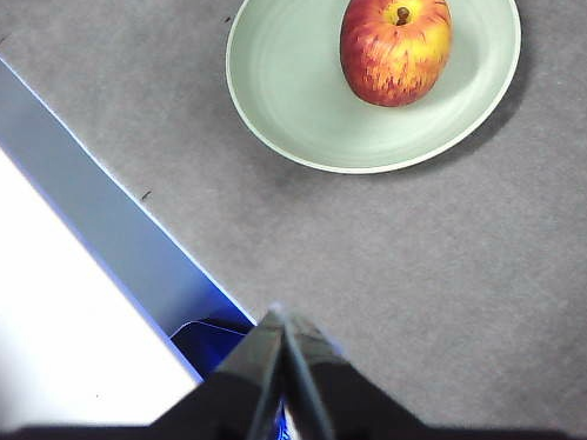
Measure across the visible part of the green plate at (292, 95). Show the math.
Physical size ≈ 19.7 cm
Edge pixels: (226, 56), (518, 56)
Size in the image = 518 − 226 = 292 px
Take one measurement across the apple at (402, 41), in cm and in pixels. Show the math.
Physical size ≈ 6.8 cm
Edge pixels: (340, 41), (451, 41)
Size in the image = 451 − 340 = 111 px
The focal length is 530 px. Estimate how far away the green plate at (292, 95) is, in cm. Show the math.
Distance from the camera = focal length × physical size / size in the image = 530 × 19.7 / 292 = 35.8 cm
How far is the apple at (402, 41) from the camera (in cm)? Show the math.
Distance from the camera = focal length × physical size / size in the image = 530 × 6.8 / 111 = 32.5 cm
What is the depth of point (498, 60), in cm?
35.3
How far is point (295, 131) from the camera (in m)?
0.384
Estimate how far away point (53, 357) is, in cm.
35.9
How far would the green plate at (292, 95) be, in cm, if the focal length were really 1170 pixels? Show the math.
Distance from the camera = focal length × physical size / size in the image = 1170 × 19.7 / 292 = 78.9 cm
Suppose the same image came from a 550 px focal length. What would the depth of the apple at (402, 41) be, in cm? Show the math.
Distance from the camera = focal length × physical size / size in the image = 550 × 6.8 / 111 = 33.7 cm
